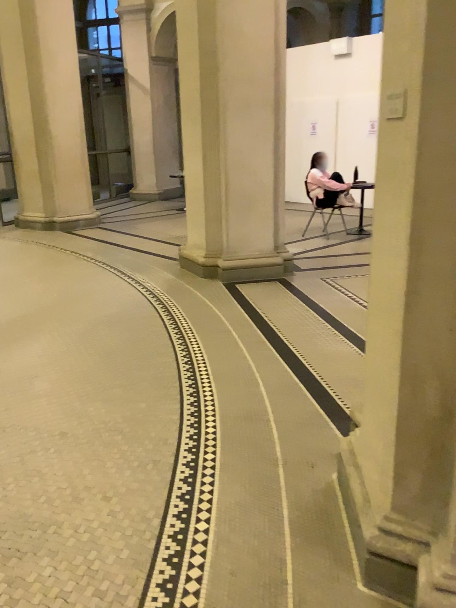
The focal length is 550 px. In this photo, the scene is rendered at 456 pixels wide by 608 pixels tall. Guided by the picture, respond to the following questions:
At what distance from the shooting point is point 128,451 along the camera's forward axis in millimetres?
2777

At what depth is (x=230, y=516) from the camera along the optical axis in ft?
7.51

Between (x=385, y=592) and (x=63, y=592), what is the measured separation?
110 cm

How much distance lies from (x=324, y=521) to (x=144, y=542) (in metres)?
0.72

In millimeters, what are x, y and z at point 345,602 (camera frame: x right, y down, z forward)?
(394, 1000, 1857)

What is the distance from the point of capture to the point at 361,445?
7.38 ft

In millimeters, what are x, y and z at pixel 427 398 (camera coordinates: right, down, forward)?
(617, 293, 1723)

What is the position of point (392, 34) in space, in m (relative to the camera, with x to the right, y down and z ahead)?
(0.51, -0.83, 1.71)

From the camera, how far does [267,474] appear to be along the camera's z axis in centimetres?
257

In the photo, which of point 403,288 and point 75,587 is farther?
point 75,587

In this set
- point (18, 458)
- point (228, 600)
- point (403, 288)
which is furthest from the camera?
point (18, 458)

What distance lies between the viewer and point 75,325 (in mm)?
4573

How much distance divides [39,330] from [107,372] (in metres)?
1.10

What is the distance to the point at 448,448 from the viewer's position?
172 centimetres

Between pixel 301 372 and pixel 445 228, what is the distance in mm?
2167

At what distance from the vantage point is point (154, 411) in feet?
10.4

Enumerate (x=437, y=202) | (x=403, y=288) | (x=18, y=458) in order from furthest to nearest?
(x=18, y=458), (x=403, y=288), (x=437, y=202)

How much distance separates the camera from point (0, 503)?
2.40 m

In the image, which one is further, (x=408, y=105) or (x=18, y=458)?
(x=18, y=458)

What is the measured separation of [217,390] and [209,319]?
4.25 feet

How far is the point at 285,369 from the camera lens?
3668mm

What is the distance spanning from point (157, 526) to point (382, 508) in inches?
35.3
